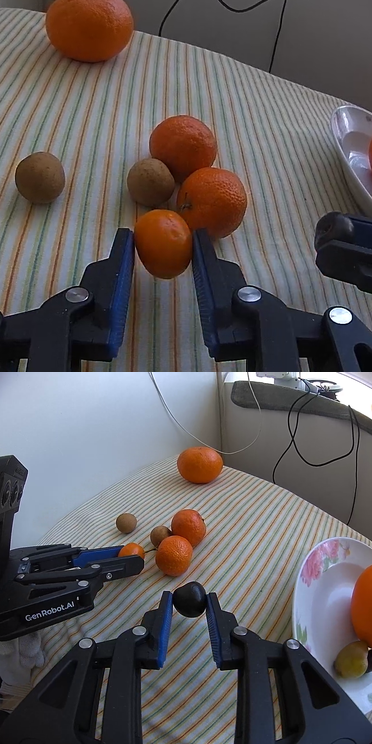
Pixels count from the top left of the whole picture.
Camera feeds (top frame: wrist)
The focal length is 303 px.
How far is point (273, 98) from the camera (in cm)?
27.9
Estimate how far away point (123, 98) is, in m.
0.214
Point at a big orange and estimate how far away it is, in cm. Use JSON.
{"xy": [88, 24], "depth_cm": 20.4}
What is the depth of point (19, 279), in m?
0.110
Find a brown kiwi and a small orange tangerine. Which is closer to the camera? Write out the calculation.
Brown kiwi: at (150, 182), depth ≈ 14.7 cm
Small orange tangerine: at (163, 250), depth ≈ 11.4 cm
Comparison: 11.4 < 14.7
Answer: small orange tangerine
